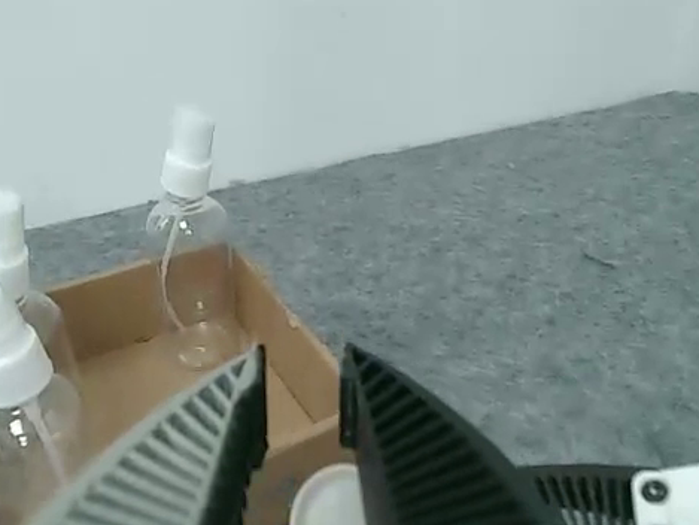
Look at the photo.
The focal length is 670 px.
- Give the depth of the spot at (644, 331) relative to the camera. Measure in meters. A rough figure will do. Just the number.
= 0.45
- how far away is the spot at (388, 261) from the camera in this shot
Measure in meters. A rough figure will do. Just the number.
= 0.50
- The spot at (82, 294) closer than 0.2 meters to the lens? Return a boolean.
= False
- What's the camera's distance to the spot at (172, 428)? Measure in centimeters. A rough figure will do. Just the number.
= 10
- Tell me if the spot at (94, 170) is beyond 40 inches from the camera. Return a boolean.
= False
